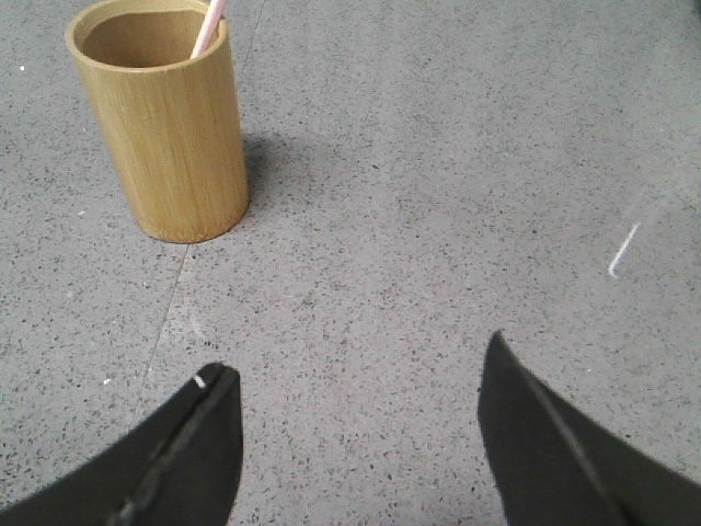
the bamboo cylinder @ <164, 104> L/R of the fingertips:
left
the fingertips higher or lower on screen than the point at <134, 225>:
lower
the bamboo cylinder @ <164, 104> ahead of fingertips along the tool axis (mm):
187
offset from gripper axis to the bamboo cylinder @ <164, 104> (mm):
left by 98; up by 43
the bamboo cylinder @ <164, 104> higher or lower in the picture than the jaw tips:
higher
